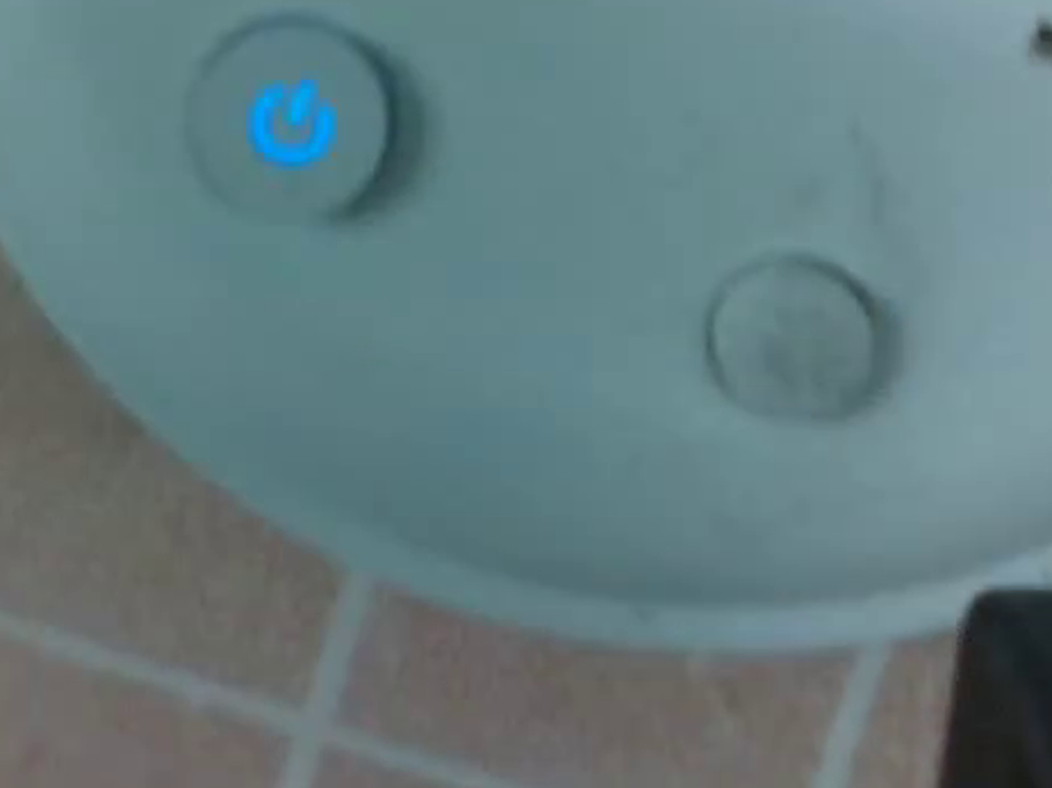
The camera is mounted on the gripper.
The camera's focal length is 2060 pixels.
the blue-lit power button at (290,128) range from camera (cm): 16.3
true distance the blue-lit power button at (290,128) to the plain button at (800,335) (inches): 1.7
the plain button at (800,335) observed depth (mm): 163
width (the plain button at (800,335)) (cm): 1.5
